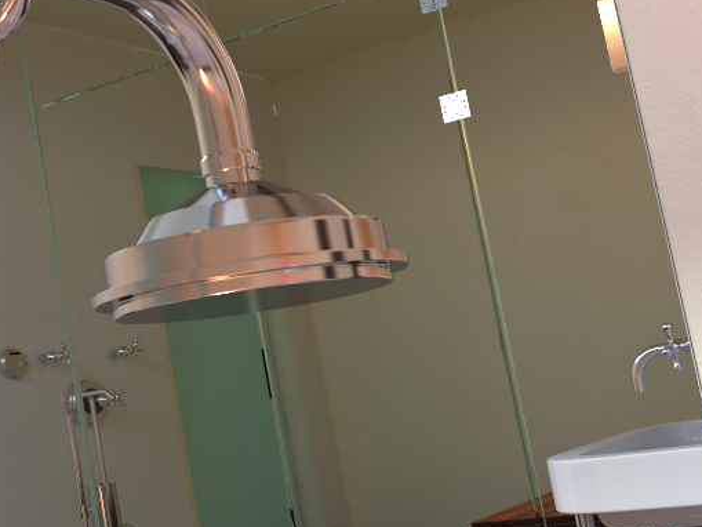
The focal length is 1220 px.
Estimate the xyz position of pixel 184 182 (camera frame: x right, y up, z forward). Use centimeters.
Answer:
(-47, 22, 339)

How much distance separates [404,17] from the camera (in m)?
3.06

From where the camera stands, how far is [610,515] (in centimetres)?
193

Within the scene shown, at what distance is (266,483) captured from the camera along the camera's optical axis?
3247 mm

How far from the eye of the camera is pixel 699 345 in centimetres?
163

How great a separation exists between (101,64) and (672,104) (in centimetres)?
226

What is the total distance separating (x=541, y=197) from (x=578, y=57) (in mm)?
330

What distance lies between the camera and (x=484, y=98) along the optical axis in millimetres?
2939

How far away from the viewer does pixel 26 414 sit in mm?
3692

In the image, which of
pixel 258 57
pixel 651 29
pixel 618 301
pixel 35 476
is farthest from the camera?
pixel 35 476

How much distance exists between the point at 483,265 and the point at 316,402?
23.2 inches

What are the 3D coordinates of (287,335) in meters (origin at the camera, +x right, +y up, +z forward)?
(-0.17, -0.19, 3.21)

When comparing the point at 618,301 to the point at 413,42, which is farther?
the point at 413,42

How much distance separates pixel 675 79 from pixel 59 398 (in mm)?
2446

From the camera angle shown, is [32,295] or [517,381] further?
[32,295]

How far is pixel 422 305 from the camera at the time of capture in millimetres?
3007

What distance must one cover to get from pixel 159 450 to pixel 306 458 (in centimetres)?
49

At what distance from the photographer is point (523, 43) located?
2.90 m

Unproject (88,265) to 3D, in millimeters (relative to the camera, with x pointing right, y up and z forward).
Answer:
(-770, -6, 3564)

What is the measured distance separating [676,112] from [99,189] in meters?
2.23

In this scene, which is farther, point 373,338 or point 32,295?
point 32,295

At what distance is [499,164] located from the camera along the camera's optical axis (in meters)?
2.91

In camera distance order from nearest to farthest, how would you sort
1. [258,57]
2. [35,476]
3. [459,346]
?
[459,346] → [258,57] → [35,476]
